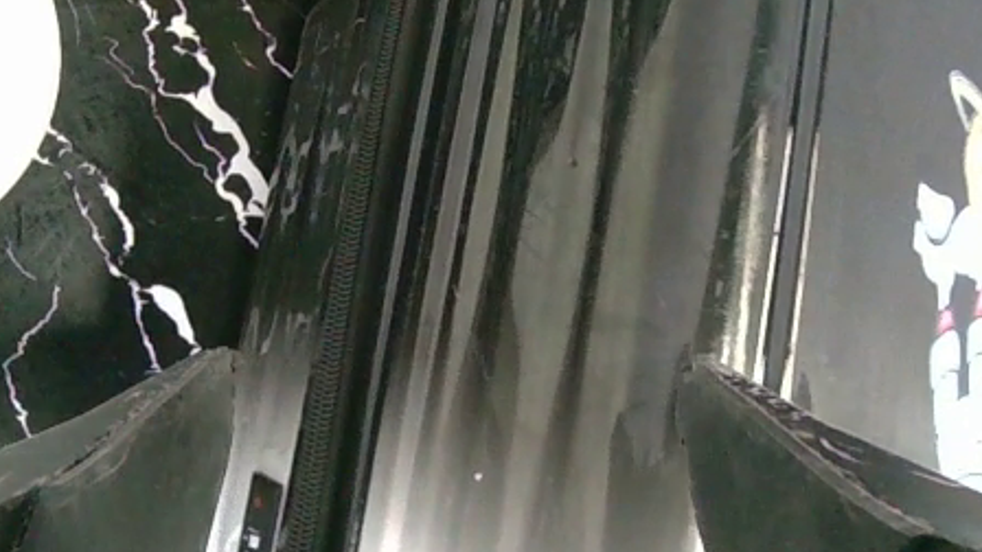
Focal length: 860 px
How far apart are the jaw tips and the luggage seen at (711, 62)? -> About 0.076 m
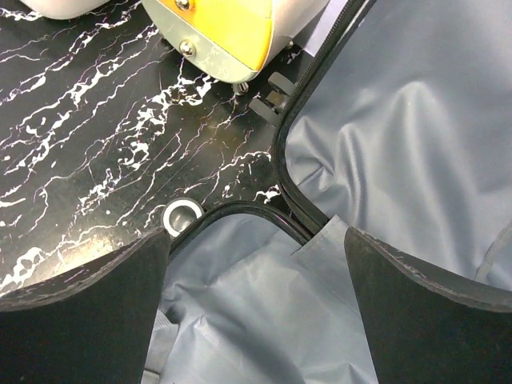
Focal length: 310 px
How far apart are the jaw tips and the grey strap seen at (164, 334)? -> About 0.261 m
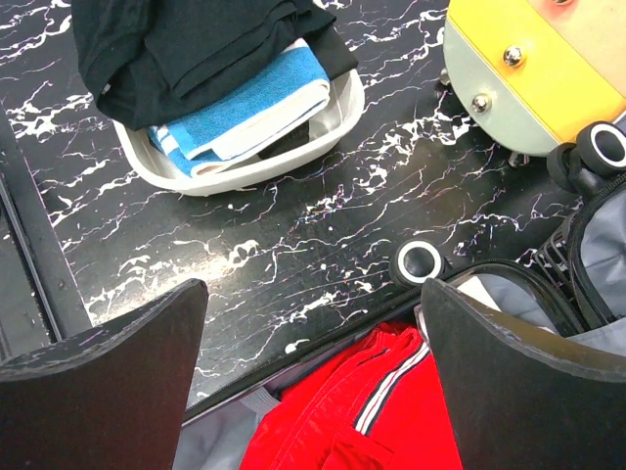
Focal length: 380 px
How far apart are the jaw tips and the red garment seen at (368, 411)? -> About 0.255 m
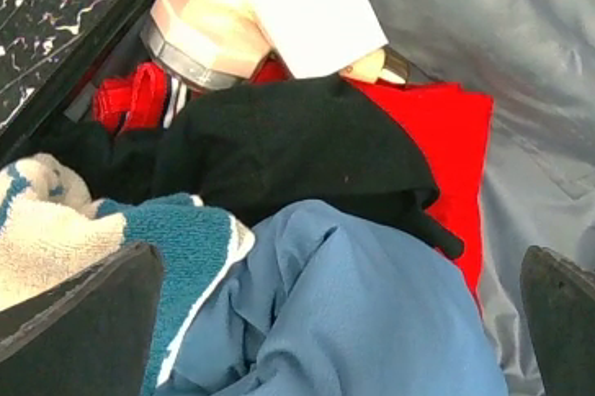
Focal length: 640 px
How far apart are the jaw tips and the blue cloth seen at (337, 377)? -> About 0.108 m
